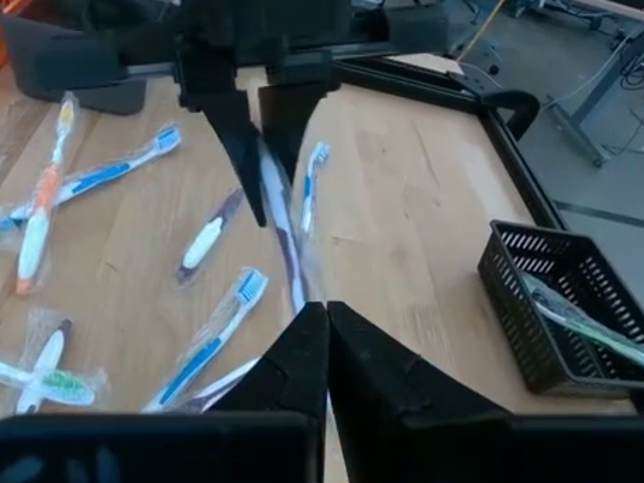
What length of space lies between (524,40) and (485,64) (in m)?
1.011

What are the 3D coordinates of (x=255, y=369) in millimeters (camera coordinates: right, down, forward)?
(-10, 20, 70)

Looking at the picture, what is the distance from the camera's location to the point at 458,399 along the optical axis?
0.206 feet

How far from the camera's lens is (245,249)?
380 mm

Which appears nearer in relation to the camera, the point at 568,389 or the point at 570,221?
the point at 568,389

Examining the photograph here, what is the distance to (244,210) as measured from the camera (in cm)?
41.1

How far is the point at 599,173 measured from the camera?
2.715 m

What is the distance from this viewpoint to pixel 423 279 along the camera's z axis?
423 mm

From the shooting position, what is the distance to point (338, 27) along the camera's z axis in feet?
0.522

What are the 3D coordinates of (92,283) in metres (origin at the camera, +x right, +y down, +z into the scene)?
(-0.165, 0.030, 0.312)

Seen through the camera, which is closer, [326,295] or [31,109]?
[326,295]

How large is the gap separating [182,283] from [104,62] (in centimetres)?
19.3

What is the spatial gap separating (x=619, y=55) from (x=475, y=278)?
2881 millimetres

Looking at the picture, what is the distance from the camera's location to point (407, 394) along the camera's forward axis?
64 mm

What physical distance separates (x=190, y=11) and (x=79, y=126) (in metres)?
0.297

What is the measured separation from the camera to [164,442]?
0.111 feet

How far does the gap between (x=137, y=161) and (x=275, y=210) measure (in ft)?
0.825

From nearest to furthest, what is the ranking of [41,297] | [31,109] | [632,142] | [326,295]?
[41,297] < [326,295] < [31,109] < [632,142]

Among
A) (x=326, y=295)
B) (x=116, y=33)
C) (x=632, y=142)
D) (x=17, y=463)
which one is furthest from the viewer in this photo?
(x=632, y=142)

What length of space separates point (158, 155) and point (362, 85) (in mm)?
342

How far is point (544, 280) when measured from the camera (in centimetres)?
46.6

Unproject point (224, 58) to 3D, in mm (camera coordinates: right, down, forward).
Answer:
(-42, -79, 194)

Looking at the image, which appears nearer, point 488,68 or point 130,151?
point 130,151
